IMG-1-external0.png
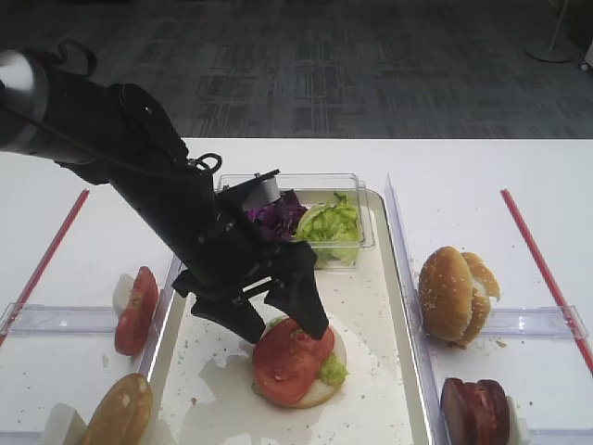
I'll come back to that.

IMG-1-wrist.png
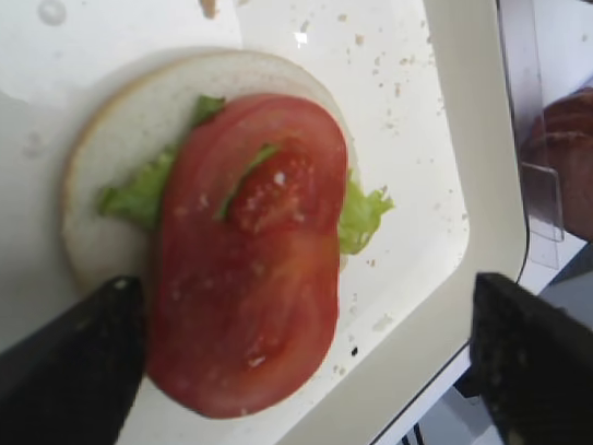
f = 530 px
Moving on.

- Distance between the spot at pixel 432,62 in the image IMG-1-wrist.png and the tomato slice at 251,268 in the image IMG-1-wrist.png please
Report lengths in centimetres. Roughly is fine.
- around 11 cm
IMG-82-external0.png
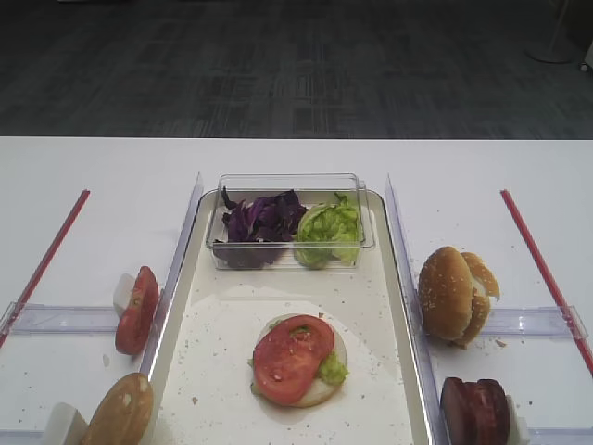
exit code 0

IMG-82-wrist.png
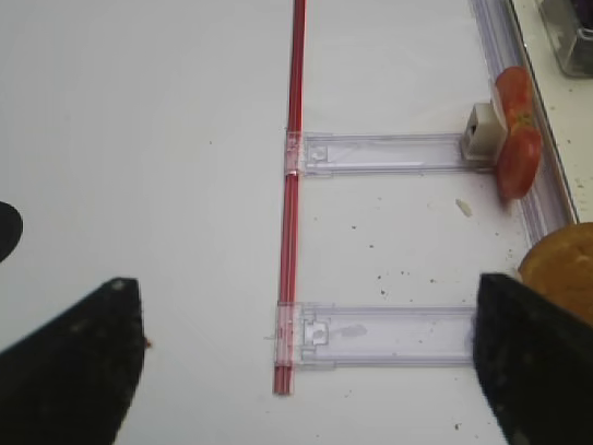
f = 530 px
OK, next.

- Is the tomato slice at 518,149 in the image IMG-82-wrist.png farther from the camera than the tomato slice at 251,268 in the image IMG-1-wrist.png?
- yes
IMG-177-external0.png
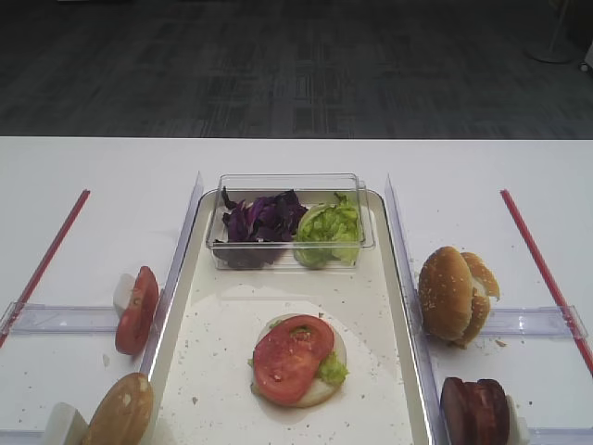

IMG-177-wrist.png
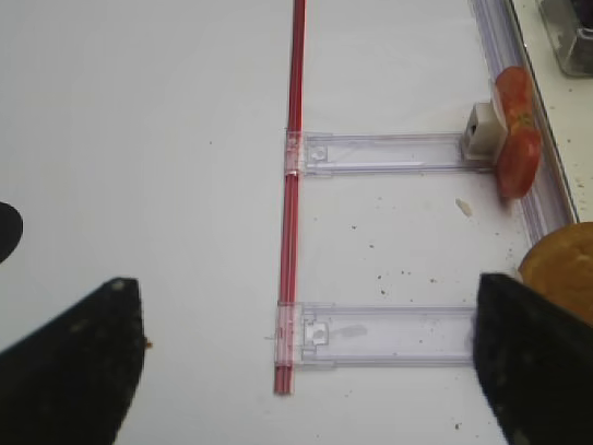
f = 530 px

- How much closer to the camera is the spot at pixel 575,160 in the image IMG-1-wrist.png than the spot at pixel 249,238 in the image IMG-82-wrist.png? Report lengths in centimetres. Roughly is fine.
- 17 cm
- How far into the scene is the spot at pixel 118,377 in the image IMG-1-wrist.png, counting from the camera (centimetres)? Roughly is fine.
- around 11 cm
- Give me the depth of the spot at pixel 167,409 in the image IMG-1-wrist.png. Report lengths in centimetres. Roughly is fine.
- around 18 cm
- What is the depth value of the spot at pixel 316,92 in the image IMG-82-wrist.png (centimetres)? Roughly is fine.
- around 44 cm
